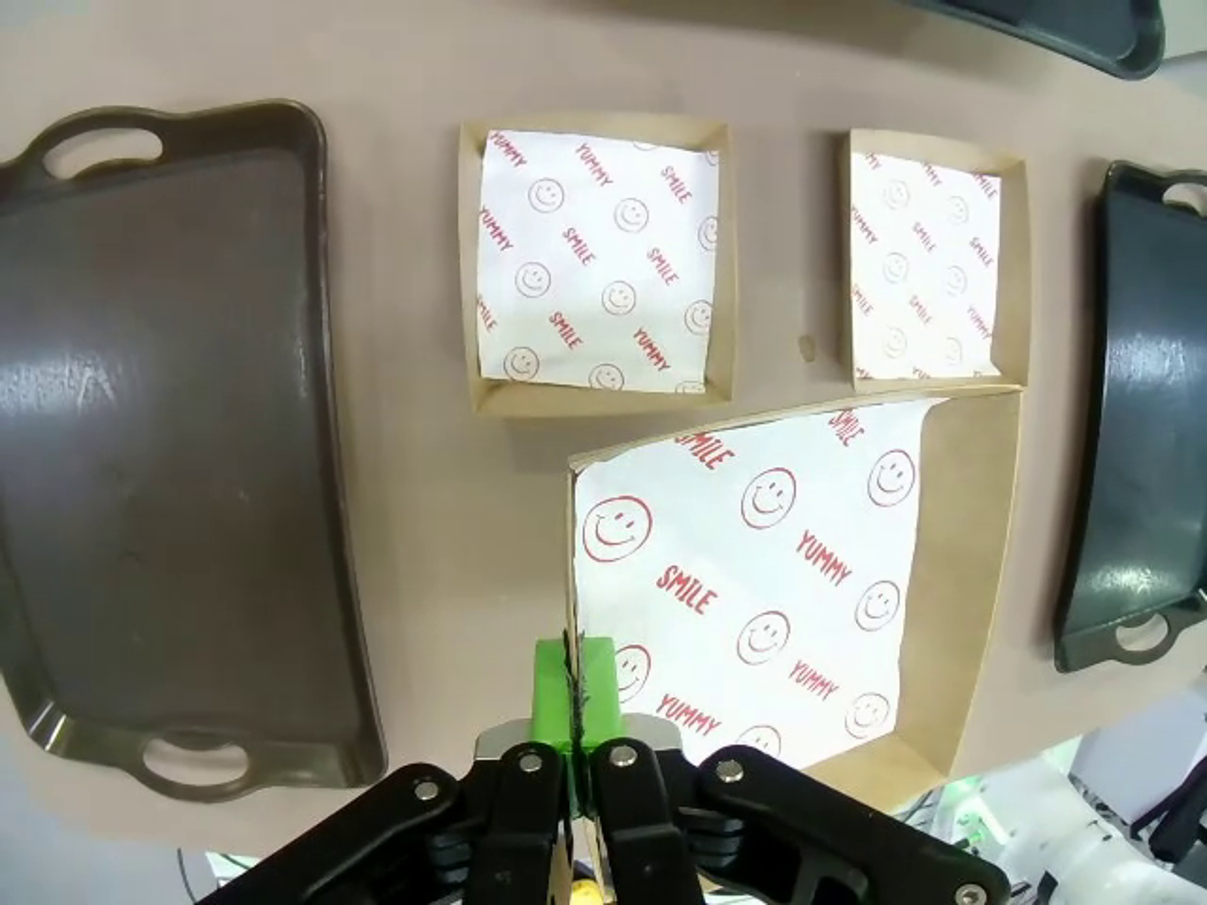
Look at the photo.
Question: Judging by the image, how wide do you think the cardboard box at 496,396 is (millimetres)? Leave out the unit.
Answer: 139

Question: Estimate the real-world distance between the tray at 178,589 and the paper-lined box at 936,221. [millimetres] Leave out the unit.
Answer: 503

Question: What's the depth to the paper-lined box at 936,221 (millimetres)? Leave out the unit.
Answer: 359

